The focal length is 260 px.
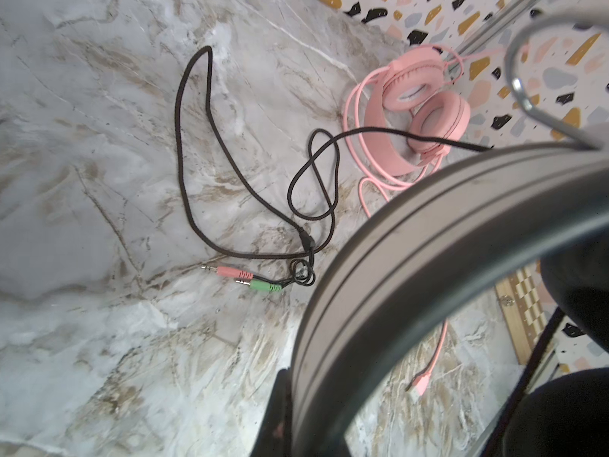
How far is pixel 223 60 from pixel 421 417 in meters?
0.490

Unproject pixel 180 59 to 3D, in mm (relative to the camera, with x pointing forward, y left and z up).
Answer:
(281, 132, 167)

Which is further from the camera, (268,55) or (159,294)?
(268,55)

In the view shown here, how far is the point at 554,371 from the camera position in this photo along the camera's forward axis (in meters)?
0.589

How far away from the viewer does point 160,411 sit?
0.191 m

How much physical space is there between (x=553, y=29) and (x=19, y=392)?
0.985 metres

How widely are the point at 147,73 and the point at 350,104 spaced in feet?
0.941

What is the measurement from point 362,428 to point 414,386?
97 millimetres

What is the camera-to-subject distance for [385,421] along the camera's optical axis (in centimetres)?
29.8

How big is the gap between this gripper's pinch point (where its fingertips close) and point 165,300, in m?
0.168

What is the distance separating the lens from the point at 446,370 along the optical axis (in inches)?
14.98

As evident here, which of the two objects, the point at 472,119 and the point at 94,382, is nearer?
the point at 94,382

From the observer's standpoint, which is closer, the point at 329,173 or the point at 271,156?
the point at 271,156

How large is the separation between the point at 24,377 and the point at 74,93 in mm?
203

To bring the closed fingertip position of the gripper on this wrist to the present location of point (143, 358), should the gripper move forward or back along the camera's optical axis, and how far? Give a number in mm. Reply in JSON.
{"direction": "forward", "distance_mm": 103}

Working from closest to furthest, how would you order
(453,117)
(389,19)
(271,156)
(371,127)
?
(271,156) → (371,127) → (453,117) → (389,19)

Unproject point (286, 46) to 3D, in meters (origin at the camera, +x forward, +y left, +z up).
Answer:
(0.377, 0.026, 0.241)

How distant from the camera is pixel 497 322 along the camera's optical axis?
0.502 metres

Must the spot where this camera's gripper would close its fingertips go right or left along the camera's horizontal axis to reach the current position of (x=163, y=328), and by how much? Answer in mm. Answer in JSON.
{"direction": "left", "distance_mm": 115}

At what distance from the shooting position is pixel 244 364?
23.2 cm

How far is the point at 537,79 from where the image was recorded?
2.010 feet

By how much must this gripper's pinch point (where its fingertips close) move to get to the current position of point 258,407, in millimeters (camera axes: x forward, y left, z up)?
(137, 42, -98)

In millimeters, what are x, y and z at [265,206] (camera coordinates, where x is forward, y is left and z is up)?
(288, 44, 21)

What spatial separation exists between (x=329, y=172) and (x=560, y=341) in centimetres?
71.6

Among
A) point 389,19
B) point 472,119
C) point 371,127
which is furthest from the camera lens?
point 472,119

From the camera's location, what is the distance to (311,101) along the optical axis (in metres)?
0.376

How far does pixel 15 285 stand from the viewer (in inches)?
6.70
